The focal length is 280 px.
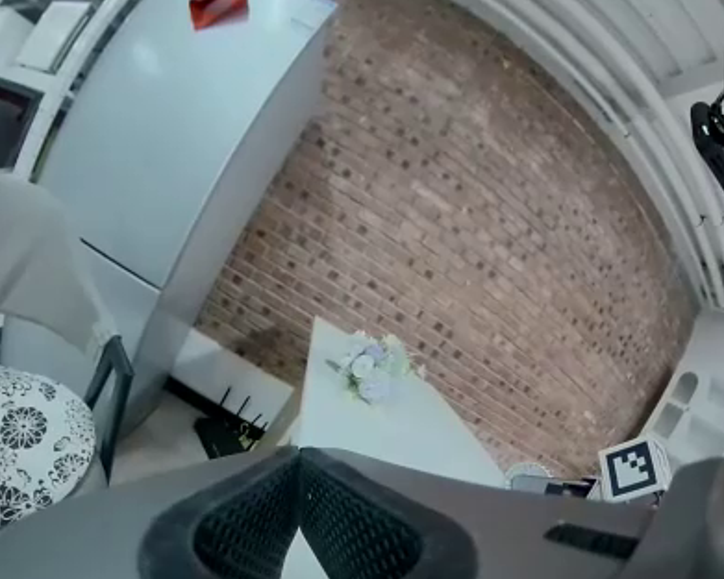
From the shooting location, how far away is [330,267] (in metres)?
1.221

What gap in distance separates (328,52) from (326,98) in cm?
25.4

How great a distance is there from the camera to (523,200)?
4.426 ft

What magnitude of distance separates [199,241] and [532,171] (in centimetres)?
155.3

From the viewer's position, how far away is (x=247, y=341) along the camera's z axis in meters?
1.192

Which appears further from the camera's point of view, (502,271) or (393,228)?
(502,271)

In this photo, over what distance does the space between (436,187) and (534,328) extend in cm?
90.4

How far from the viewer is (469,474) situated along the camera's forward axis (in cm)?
52.7

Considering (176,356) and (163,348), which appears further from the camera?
(176,356)

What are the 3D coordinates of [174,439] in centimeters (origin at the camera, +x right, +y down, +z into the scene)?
(-75.3, 63.1, 89.1)

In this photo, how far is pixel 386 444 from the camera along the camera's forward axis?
1.427 ft

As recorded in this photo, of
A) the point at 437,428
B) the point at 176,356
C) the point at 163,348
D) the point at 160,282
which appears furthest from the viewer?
the point at 176,356

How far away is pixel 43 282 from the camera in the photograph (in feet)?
1.083

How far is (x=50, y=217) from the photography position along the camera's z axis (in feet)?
1.092

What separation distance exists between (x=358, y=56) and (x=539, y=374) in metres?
1.890

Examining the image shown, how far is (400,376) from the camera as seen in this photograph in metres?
0.568

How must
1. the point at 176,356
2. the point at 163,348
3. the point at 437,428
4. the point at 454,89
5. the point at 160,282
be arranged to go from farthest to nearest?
the point at 454,89
the point at 176,356
the point at 163,348
the point at 437,428
the point at 160,282

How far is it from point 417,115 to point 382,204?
459 mm

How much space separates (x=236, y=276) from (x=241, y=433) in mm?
756

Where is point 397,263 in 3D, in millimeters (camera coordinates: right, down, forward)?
(158, -116, 1274)

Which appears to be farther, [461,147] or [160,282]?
[461,147]

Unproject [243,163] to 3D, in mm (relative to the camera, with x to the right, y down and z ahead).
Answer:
(-291, -331, 643)

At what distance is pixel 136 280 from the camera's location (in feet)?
1.738
